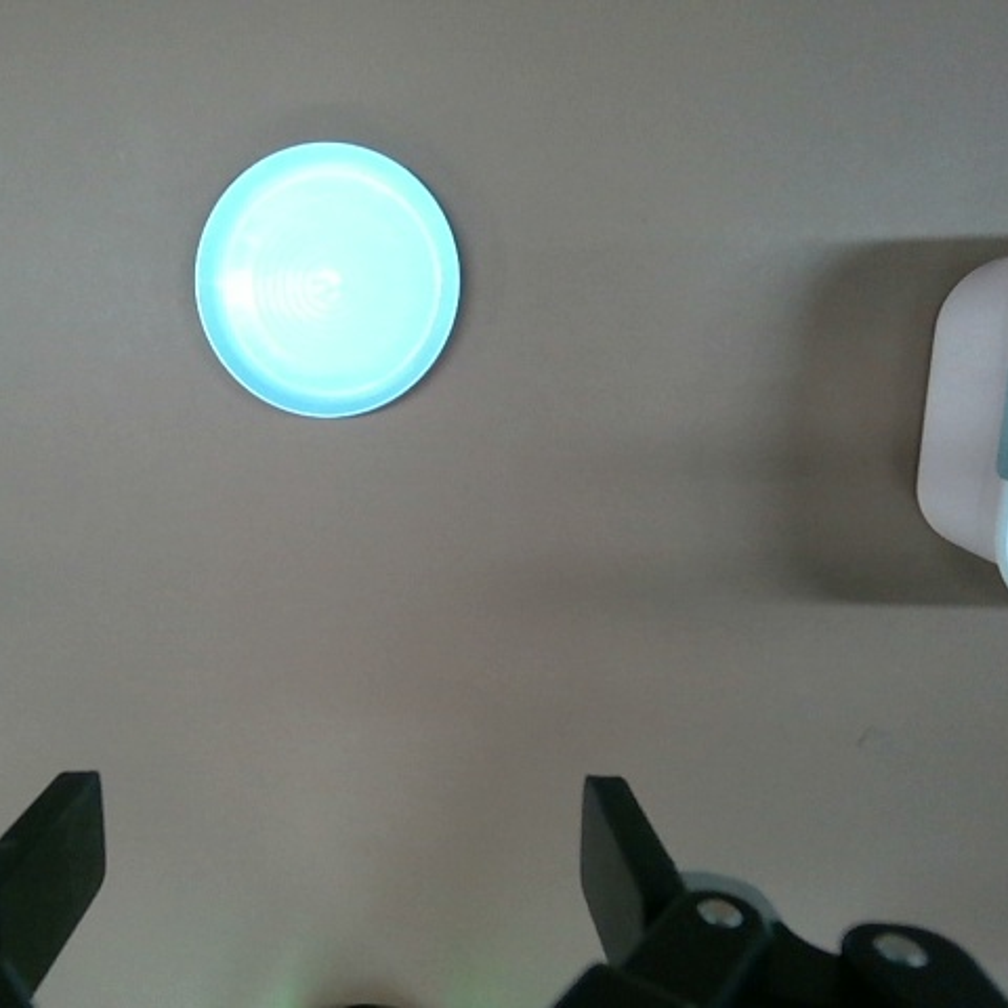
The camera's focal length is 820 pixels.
Tell me the width of the light blue plate at (328,282) in the real world. In centimeters, please. Use a full sentence. For the light blue plate at (328,282), the width is 18.7 centimeters.
How far does the white lidded box at (1000,421) sit from the light blue plate at (328,282) in centimeters? Use a full sentence. Going straight from the light blue plate at (328,282) to the white lidded box at (1000,421) covers 42.4 centimeters.
camera to the light blue plate at (328,282) distance pls
In centimeters, please. Use a full sentence. The depth at the light blue plate at (328,282) is 57.6 centimeters.
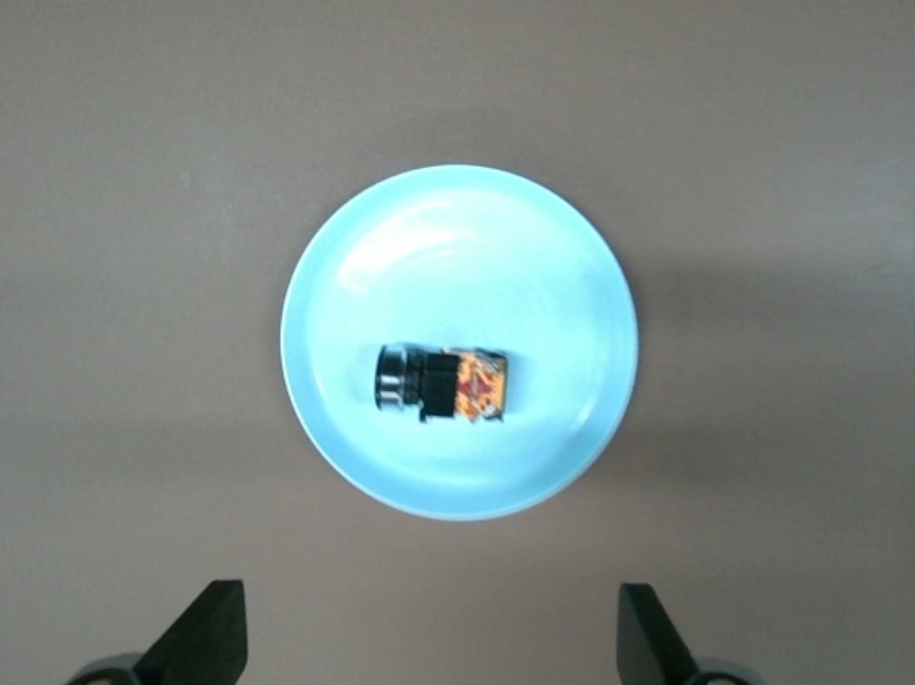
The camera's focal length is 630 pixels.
Tell me the width of the plate at (434,225) in the real world. In centimeters, please. Use a full sentence. For the plate at (434,225), the width is 18.7 centimeters.
How far does the switch at (459,387) sit from the plate at (434,225) in centimeters? Use a full sentence. Going straight from the plate at (434,225) to the switch at (459,387) covers 8.5 centimeters.
camera to the plate at (434,225) distance pls
In centimeters, please. Use a full sentence. The depth at the plate at (434,225) is 32.8 centimeters.
